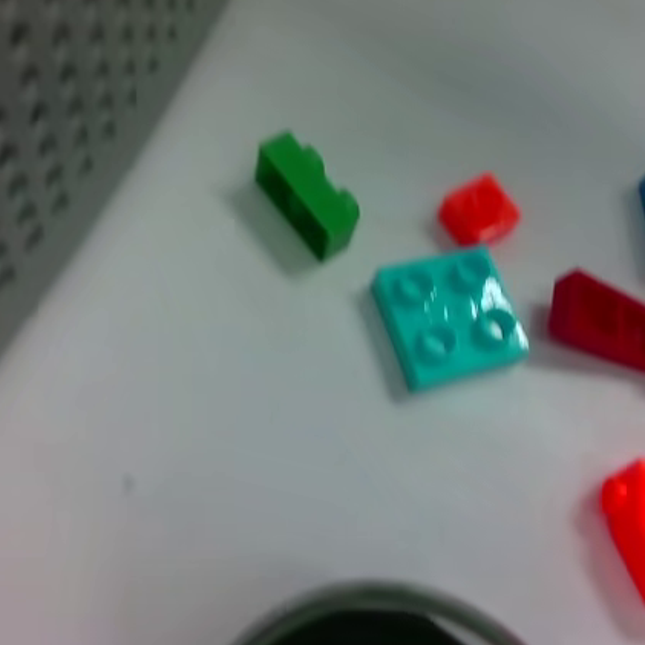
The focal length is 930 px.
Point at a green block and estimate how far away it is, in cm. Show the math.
Location: (320, 212)
Endpoints: (267, 142), (348, 242)
Span in pixels = √((348 - 267)² + (242 - 142)²) = 129 px
Physical span ≈ 3.4 cm
Depth = focal length · physical span / span in pixels = 930 · 3.4 / 129 = 24.5 cm
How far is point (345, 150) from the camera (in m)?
0.265
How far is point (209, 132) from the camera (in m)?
0.261
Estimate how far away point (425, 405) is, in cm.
23.7
